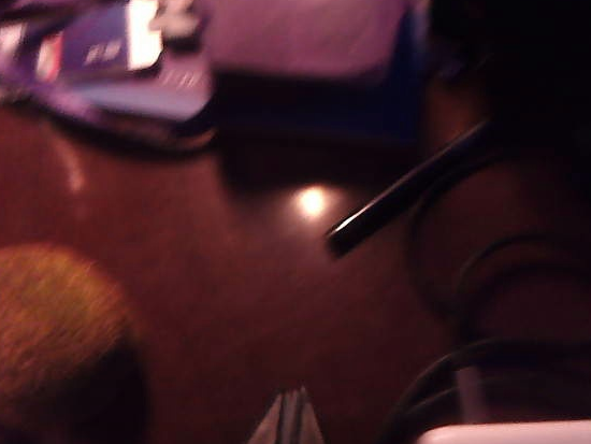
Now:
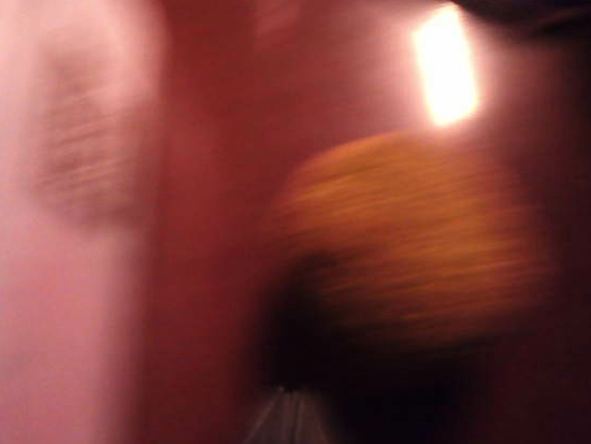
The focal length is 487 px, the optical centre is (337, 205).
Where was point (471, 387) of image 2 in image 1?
[128, 433]
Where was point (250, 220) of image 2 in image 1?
out of view
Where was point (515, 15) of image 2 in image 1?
[169, 142]
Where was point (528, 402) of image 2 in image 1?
[173, 432]
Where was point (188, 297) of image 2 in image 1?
out of view
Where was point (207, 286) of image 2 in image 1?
out of view
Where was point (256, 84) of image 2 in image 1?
out of view
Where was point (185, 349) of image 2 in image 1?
out of view
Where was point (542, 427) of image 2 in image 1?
out of view
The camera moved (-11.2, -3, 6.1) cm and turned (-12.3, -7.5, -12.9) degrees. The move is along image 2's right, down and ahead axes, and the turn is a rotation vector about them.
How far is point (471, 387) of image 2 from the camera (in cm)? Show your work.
Match in image 1: (128, 433)
Lens distortion: small
Without the rotation = (128, 433) rotated by (12.3, 7.5, 12.9) degrees = (181, 270)
Parallax in x = 181 - 471 = -290 px
Pixels from centre = 181 - 337 = -156 px
Depth = (focal length × move right - pixels from centre × move ahead) / parallax = (487 × (-11.2) - (-156) × 6.1) / (-290) = (-5454.4 - (-951.6)) / (-290) = -4502.8 / (-290) = 15.5 cm
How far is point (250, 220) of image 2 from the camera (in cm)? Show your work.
Match in image 1: out of view, so can't triangulate
Estimated depth ≈ 17.5 cm
